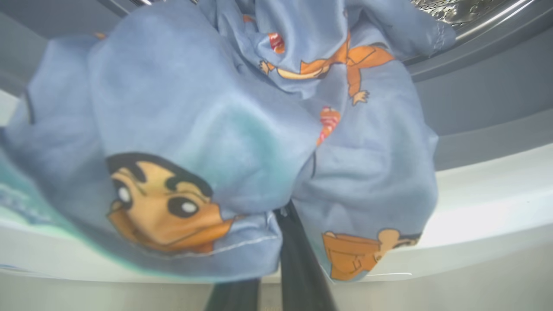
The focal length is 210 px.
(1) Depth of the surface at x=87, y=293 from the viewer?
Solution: Approximately 27.8 cm.
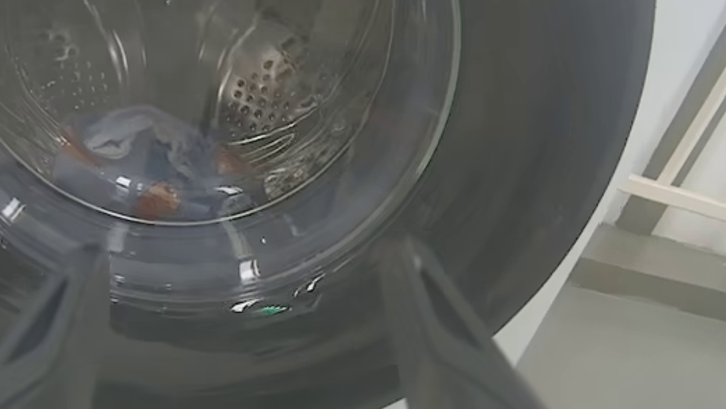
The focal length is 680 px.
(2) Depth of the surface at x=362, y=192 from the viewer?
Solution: Approximately 43.7 cm.
